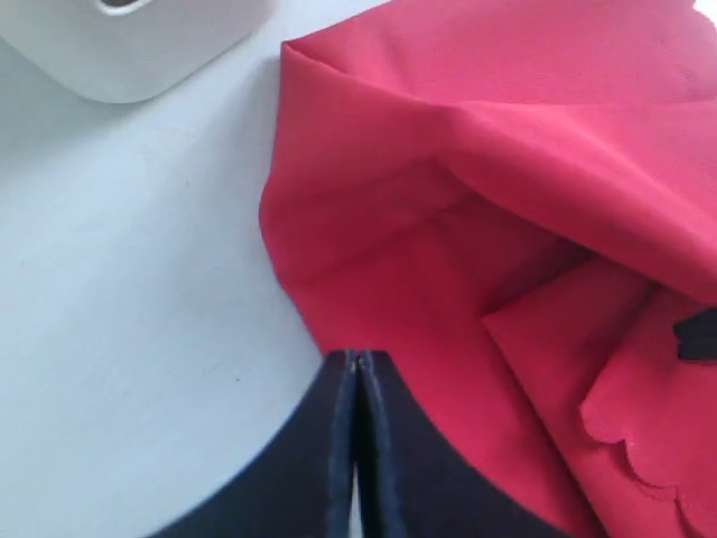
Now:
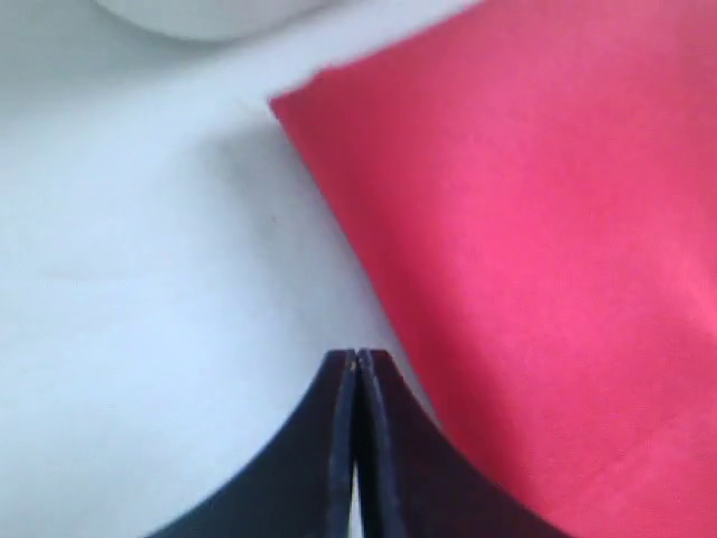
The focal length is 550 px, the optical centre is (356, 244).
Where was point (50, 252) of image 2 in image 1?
[72, 217]
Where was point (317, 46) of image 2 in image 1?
[191, 78]
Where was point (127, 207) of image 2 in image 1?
[105, 187]
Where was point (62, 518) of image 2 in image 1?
[107, 344]
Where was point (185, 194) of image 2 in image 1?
[134, 174]
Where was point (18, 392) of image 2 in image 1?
[72, 289]
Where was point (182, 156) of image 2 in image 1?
[128, 154]
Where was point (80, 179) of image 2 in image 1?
[78, 177]
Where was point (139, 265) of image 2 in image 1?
[118, 216]
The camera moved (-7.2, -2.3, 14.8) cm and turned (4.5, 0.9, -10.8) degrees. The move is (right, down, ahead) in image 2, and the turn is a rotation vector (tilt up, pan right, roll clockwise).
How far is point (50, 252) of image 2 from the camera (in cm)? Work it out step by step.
Same point in image 1: (72, 217)
Lens distortion: small
With the camera's turn undone = (72, 217) rotated by (-4.5, -0.9, 10.8) degrees = (68, 206)
Shift in y = 206 - 252 = -46 px
Pixels from centre = 206 - 244 = -38 px
Depth = (focal length × move down - pixels from centre × move ahead) / shift = (550 × (-2.3) - (-38) × 14.8) / (-46) = (-1265 - (-562.4)) / (-46) = -702.6 / (-46) = 15.3 cm
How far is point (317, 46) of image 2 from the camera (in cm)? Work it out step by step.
Same point in image 1: (191, 78)
Lens distortion: small
With the camera's turn undone = (191, 78) rotated by (-4.5, -0.9, 10.8) degrees = (215, 95)
Shift in x = 215 - 317 = -102 px
Pixels from centre = 215 - 356 = -141 px
Depth = (focal length × move right - pixels from centre × move ahead) / shift = (550 × (-7.2) - (-141) × 14.8) / (-102) = (-3960 - (-2086.8)) / (-102) = -1873.2 / (-102) = 18.4 cm
